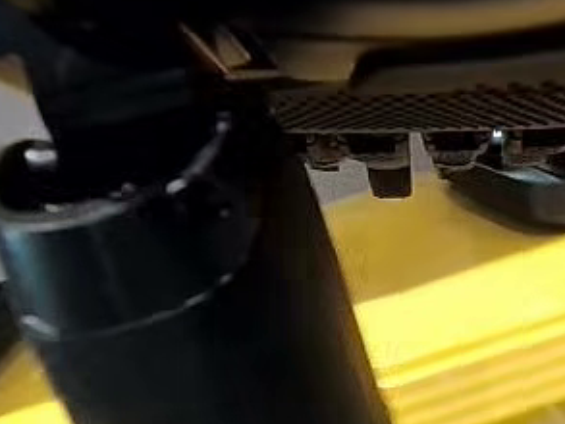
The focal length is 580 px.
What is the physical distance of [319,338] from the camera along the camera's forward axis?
0.212ft

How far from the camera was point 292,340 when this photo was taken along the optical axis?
6.2 cm

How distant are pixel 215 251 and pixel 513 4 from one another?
0.114 ft

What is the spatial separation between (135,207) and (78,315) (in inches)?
0.44

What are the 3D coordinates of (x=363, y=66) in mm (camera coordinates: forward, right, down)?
(61, 9, -15)

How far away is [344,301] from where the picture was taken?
0.232ft

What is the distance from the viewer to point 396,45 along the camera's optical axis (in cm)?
5.7

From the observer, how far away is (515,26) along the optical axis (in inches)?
2.07

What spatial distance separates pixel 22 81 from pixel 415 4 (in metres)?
0.038

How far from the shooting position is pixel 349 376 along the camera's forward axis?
69 millimetres

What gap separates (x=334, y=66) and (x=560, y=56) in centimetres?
2.3

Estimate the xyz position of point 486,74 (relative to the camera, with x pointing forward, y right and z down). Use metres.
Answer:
(0.061, 0.022, -0.015)

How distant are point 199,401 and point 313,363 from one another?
0.013 meters

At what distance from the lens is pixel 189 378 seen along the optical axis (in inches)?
2.28

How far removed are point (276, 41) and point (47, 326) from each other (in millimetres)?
34

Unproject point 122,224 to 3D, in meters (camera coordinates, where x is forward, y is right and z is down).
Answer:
(0.054, -0.013, 0.001)

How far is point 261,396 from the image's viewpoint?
0.060 m

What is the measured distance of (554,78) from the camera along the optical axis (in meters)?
0.061
